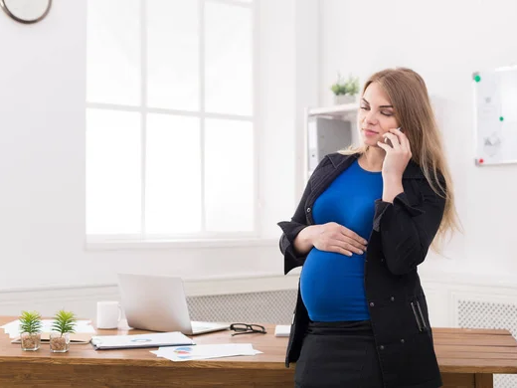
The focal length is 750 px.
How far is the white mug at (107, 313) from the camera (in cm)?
275.8
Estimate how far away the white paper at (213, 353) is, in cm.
231.8
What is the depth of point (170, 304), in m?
2.643
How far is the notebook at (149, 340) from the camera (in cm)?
245.5
